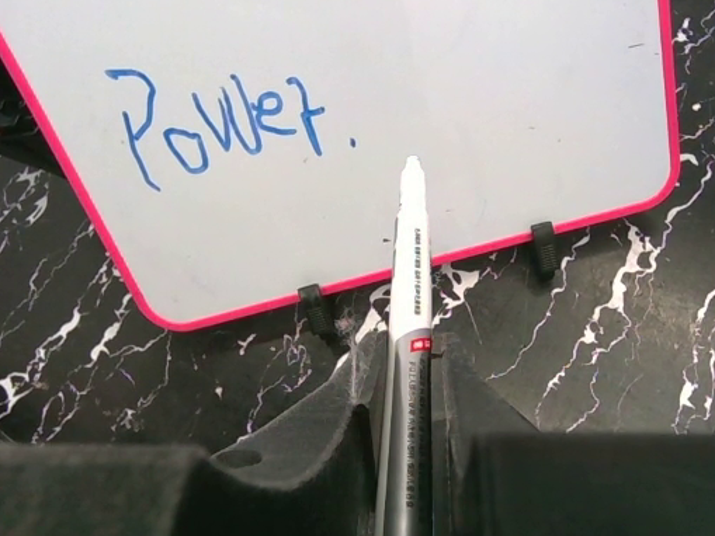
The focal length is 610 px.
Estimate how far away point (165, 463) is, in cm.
3.5
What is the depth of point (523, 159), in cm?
35.8
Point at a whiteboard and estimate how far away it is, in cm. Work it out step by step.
Pixel: (245, 65)
Edges: (42, 130), (676, 130)
Size in pixels = 676 - 42 = 634 px
Real size: about 35.6 cm
Depth = focal length * real size / size in pixels = 610 * 35.6 / 634 = 34.3 cm
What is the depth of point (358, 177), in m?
0.356
